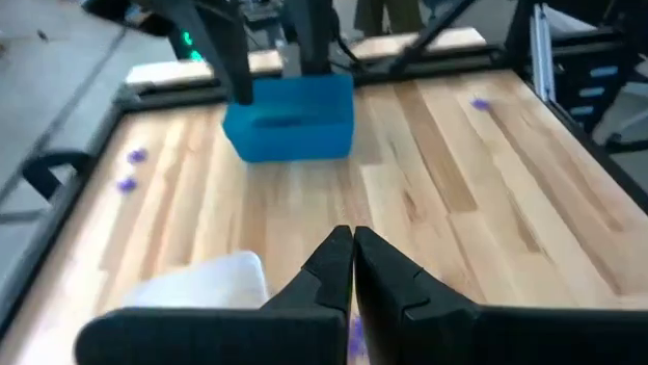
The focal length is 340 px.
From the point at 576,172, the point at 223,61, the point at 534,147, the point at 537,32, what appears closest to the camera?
the point at 223,61

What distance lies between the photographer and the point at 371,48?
0.70 metres

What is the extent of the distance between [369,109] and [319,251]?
0.52 m

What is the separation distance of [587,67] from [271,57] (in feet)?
2.00

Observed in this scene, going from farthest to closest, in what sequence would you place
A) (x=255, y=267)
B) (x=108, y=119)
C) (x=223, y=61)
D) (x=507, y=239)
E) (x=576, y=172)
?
1. (x=108, y=119)
2. (x=576, y=172)
3. (x=507, y=239)
4. (x=255, y=267)
5. (x=223, y=61)

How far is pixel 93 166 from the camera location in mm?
519

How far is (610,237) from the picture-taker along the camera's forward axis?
37.2 cm

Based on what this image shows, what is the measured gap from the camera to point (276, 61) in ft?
2.31

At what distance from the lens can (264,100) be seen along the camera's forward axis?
546mm

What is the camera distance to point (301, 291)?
0.06m

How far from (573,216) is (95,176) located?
66.3cm

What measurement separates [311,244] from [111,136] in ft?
1.39

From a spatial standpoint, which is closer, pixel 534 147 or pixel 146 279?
pixel 146 279

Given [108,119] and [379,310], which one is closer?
[379,310]

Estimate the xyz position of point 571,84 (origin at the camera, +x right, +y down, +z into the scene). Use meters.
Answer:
(0.474, -0.187, 0.638)

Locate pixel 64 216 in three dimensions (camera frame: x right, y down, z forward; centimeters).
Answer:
(-35.3, 4.7, 45.3)

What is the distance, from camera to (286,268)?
381 mm

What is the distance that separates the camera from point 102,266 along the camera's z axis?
402 millimetres

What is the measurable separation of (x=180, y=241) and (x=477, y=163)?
40.8 cm

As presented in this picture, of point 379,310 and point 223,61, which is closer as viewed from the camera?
point 379,310

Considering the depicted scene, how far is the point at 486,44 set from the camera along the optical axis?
636 mm

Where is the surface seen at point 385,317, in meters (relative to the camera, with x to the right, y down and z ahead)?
(0.013, 0.028, 0.068)

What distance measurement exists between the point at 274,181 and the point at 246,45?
0.30 m
